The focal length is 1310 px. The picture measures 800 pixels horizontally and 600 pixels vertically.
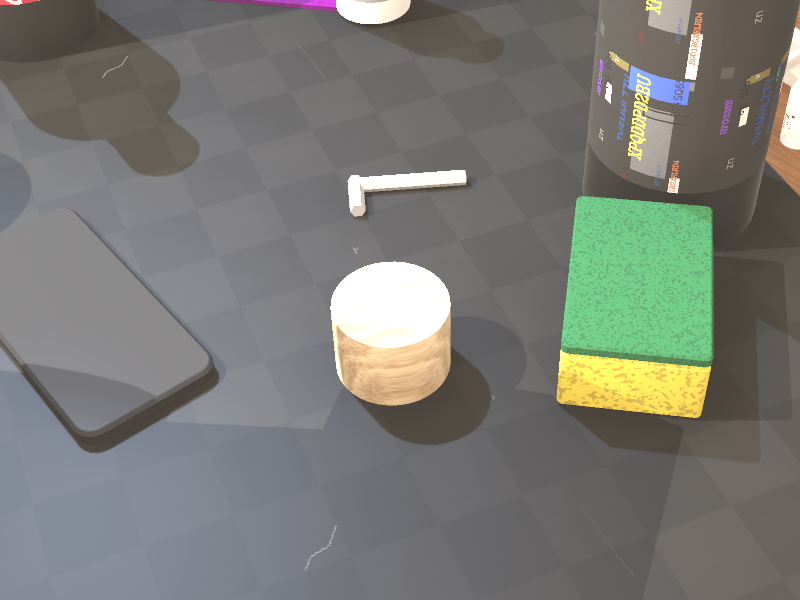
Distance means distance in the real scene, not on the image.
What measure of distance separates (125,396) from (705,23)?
29.9 centimetres

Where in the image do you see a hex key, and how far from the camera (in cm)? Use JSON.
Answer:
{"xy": [398, 183], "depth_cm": 68.1}

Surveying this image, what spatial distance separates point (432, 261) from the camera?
64.7cm

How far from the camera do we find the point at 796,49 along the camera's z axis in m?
2.330

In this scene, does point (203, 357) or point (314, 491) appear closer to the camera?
point (314, 491)

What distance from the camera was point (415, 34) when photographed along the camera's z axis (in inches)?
30.90

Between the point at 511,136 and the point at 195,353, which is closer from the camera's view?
the point at 195,353

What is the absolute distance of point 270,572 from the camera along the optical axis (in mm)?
525

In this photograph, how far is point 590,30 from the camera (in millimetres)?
782

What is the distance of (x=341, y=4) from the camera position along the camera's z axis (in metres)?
0.790

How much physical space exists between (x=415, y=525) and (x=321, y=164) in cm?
23.8

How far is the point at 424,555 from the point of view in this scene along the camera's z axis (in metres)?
0.528

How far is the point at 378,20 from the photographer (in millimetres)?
787

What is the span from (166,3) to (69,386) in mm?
321

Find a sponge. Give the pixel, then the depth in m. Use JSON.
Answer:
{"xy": [638, 307], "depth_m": 0.566}

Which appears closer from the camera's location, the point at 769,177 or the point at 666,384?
the point at 666,384

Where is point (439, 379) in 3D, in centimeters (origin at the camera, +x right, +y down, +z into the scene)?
(1.8, 3.6, 58.7)

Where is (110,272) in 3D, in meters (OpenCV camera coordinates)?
(-0.141, -0.013, 0.637)

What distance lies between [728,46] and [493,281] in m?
0.158
